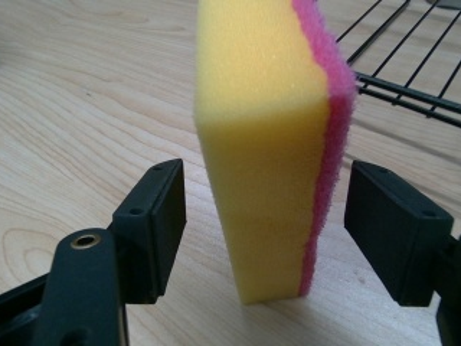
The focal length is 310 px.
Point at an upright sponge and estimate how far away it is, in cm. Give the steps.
Position in the image: (270, 136)
Endpoints: (202, 151), (342, 151)
Apparent size = 342 - 202 = 140 px
Physical size ~ 2.8 cm
Distance = focal length * physical size / apparent size = 310 * 2.8 / 140 = 6.2 cm
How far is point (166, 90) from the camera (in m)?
0.24
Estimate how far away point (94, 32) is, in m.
0.32
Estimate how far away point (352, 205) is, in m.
0.10
